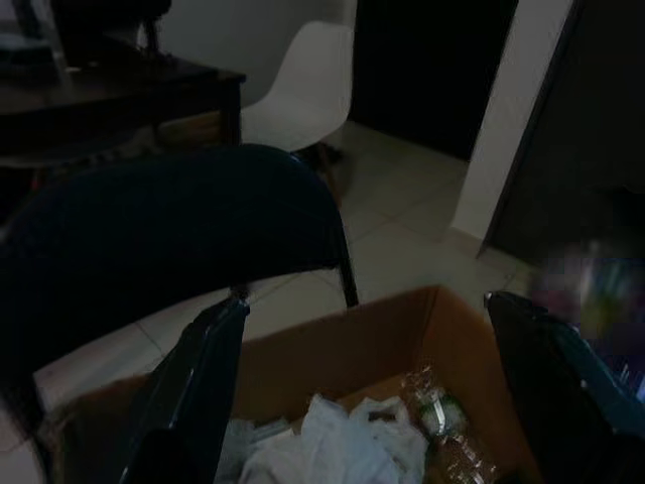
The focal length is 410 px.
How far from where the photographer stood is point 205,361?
0.079m

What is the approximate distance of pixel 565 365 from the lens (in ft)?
0.247

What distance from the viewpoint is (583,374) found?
7.2cm

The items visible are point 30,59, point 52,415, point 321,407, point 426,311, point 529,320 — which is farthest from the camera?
point 30,59

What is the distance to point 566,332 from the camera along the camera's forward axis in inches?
3.22

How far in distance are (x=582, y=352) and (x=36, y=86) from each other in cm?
102.8

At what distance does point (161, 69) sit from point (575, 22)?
1.225 meters

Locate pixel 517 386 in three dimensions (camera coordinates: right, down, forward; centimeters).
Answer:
(4.3, 3.2, 9.4)

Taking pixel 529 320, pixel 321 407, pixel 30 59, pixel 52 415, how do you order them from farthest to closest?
pixel 30 59 > pixel 321 407 > pixel 52 415 > pixel 529 320

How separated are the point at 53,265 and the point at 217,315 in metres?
0.432

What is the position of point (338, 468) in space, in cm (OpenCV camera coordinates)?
(1.1, 22.9, 42.7)

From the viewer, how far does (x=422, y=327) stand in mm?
615

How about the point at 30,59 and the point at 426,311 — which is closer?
the point at 426,311

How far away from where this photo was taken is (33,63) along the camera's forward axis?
92.0cm

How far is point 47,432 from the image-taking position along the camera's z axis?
0.382 meters

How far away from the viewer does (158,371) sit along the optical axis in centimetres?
7.7

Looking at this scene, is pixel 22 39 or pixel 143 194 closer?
pixel 143 194

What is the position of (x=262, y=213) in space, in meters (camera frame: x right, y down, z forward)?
(-0.087, -0.041, 0.563)

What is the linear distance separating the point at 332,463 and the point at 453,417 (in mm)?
206

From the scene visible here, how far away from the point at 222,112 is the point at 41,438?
2.614 ft

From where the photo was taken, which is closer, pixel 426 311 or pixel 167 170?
pixel 167 170

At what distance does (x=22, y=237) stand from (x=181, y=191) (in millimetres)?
167

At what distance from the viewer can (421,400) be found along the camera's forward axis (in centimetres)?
57.8
